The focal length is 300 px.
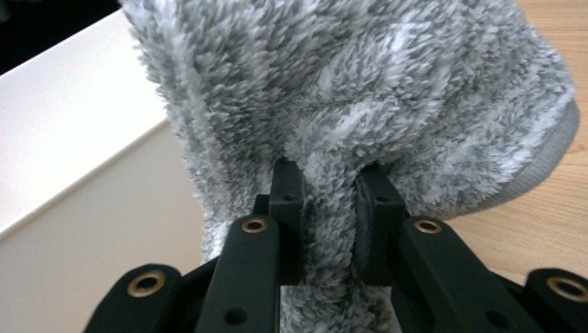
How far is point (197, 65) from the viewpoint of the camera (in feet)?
0.215

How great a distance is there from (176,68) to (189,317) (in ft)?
0.174

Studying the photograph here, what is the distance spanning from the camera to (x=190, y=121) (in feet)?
0.243

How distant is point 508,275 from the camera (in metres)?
0.179

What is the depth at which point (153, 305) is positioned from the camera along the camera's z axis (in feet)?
0.170

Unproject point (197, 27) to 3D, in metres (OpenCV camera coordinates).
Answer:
(-0.020, -0.029, 0.063)

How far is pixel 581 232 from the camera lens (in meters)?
0.182

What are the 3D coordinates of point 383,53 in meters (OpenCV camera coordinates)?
(0.021, -0.026, 0.070)

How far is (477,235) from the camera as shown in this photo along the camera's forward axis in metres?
0.198

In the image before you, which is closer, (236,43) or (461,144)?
(236,43)

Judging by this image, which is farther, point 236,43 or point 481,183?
point 481,183

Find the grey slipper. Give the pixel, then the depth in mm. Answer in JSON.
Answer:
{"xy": [387, 89], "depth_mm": 73}

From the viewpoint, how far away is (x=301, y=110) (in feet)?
0.258

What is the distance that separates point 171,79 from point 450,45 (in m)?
0.066

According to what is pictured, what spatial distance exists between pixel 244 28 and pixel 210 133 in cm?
2.6

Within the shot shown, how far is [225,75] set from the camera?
2.64 inches

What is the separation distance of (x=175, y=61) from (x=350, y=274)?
0.071m
